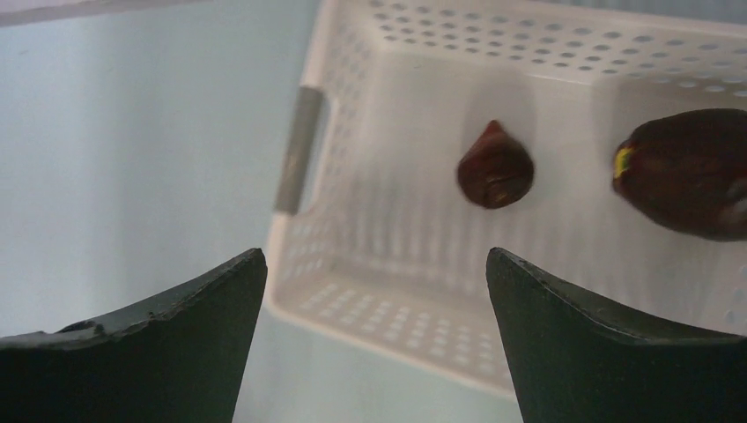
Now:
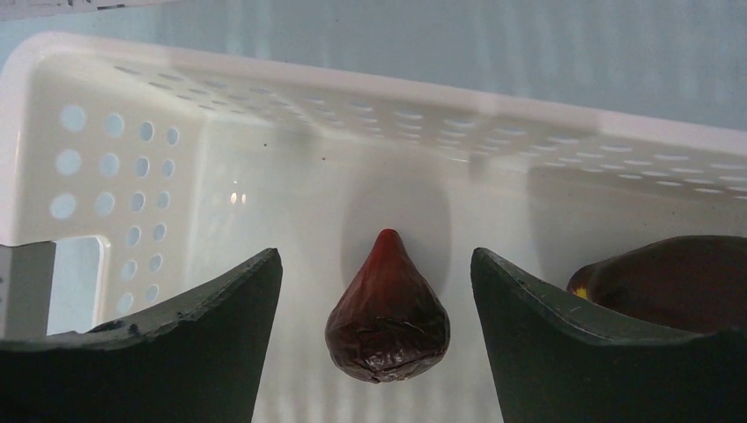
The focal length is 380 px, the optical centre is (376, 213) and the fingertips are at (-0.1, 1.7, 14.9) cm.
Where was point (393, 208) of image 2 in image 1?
[498, 106]
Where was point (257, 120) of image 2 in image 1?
[414, 49]
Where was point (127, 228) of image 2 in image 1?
[344, 104]
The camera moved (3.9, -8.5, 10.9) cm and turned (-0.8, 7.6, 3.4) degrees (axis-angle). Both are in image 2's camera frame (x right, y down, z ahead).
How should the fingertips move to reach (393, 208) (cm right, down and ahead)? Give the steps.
Match in image 1: (498, 106)
Lens distortion: small
Corrected for the turn = (498, 106) rotated by (0.8, -7.6, -3.4) degrees = (438, 98)
Disparity in y = 98 − 208 = -110 px
Pixels from centre = 98 − 213 = -115 px
Depth = (focal length × move down − pixels from centre × move ahead) ÷ disparity = (380 × (-8.5) − (-115) × 10.9) ÷ (-110) = (-3230 − (-1253.5)) ÷ (-110) = -1976.5 ÷ (-110) = 18.0 cm
Right of the camera = (x − centre x) × depth ÷ focal length = (393 − 376) × 18.0 ÷ 380 = 0.8 cm
Down from the camera = (y − centre y) × depth ÷ focal length = (208 − 213) × 18.0 ÷ 380 = -0.2 cm
Offset = (right, down, depth) − fingertips = (0.8, -0.2, 18.0) − (-0.1, 1.7, 14.9) = (0.9, -1.9, 3.1) cm
If I closed now, would that point be between the fingertips? no
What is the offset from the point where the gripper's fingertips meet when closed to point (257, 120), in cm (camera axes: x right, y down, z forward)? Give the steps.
Match in image 1: (414, 49)
Lens distortion: small
Corrected for the turn = (414, 49) rotated by (0.8, -7.6, -3.4) degrees = (354, 43)
Disparity in x = 354 − 257 = 97 px
Pixels from centre = 354 − 376 = -22 px
Depth = (focal length × move right − pixels from centre × move ahead) ÷ disparity = (380 × 3.9 − (-22) × 10.9) ÷ 97 = (1482 − (-239.8)) ÷ 97 = 1721.8 ÷ 97 = 17.8 cm
Right of the camera = (x − centre x) × depth ÷ focal length = (257 − 376) × 17.8 ÷ 380 = -5.6 cm
Down from the camera = (y − centre y) × depth ÷ focal length = (120 − 213) × 17.8 ÷ 380 = -4.4 cm
Offset = (right, down, depth) − fingertips = (-5.6, -4.4, 17.8) − (-0.1, 1.7, 14.9) = (-5.5, -6.1, 2.9) cm
If I closed now, would that point be between the fingertips? no
